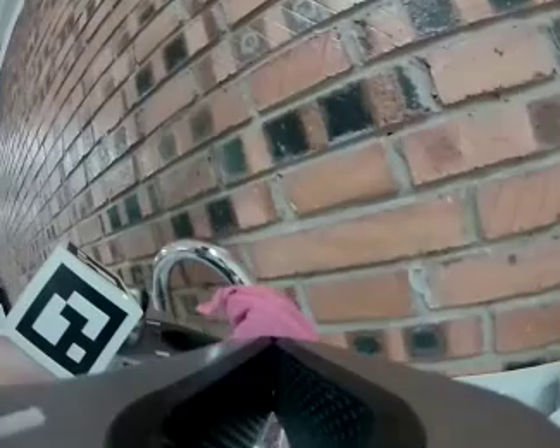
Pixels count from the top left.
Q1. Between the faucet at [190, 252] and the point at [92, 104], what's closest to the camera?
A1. The faucet at [190, 252].

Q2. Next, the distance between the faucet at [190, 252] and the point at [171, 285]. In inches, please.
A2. 8.0 in.

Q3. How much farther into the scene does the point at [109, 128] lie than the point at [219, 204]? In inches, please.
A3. 3.6 in.

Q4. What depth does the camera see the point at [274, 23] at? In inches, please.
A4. 9.5 in.

